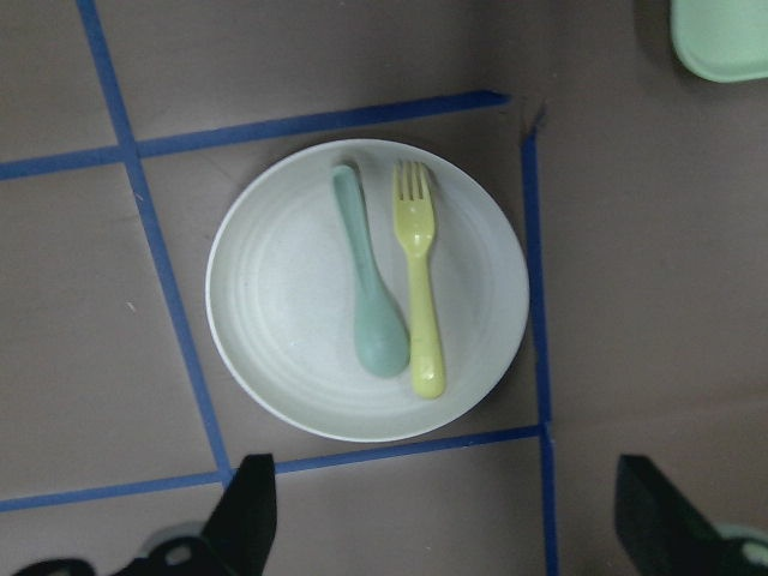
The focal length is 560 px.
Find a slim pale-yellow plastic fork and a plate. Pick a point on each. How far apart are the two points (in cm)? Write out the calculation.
Slim pale-yellow plastic fork: at (412, 186), depth ≈ 33.9 cm
Plate: at (279, 279), depth ≈ 36.5 cm
Offset in the image plane ≈ 10.3 cm
Depth offset = 36.5 − 33.9 = 2.6 cm
Distance = √(offset in the image plane² + depth offset²) = √(10.3² + 2.6²) = 10.6 cm
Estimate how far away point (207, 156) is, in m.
0.340
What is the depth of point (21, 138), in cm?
32.9
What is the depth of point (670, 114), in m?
0.347
